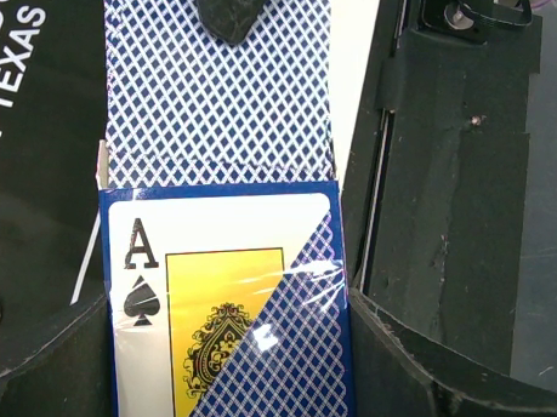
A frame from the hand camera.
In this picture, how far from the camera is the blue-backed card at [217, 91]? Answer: 13.7 centimeters
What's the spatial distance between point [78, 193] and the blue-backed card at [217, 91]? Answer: 27.6 centimeters
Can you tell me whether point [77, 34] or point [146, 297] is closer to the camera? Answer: point [146, 297]
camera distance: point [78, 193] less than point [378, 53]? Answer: yes
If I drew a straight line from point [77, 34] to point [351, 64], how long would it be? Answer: 24.2 centimeters
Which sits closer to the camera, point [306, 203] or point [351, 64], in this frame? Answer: point [306, 203]
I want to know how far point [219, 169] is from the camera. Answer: 13.1 centimeters
